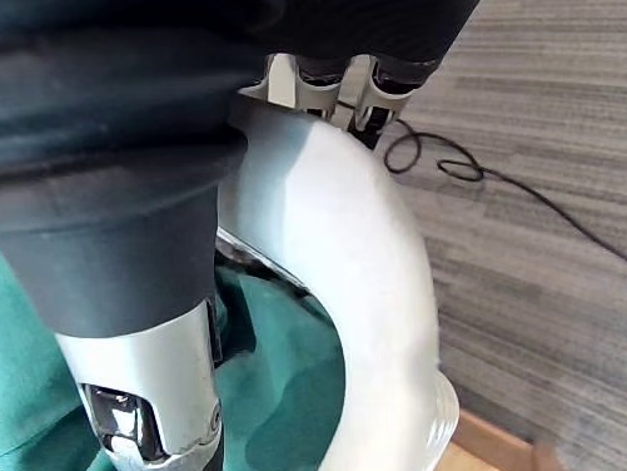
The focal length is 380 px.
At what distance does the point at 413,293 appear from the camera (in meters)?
0.07

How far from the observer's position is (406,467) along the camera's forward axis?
0.232 feet

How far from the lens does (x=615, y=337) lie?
0.52 m

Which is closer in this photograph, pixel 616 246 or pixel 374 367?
pixel 374 367

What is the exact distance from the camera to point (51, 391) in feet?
0.34

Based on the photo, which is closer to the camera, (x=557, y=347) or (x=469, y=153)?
(x=557, y=347)

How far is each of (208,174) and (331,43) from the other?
1.59 inches

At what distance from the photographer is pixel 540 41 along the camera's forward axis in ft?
2.40

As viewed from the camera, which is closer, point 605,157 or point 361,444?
point 361,444

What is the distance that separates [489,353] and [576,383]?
0.331 ft

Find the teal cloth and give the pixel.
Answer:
(270, 426)

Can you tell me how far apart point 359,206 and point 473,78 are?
2.687ft

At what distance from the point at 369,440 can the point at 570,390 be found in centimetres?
56.9

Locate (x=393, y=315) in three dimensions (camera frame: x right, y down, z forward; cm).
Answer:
(1.4, 1.4, 6.7)

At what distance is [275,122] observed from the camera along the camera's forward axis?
0.207 feet

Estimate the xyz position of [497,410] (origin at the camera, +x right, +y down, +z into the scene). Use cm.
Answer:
(24.9, 23.9, 53.6)

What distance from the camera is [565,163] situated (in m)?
0.63

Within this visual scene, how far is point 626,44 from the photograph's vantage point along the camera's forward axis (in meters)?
0.66
